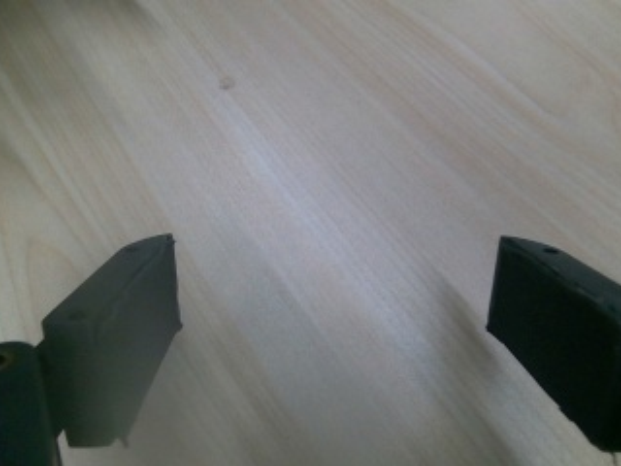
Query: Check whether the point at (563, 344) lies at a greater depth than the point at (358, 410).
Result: Nope.
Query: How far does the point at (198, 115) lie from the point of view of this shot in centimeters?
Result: 14.6
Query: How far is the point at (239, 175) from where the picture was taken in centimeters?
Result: 13.6
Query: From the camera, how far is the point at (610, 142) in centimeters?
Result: 14.0
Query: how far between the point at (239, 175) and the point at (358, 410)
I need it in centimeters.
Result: 7.8
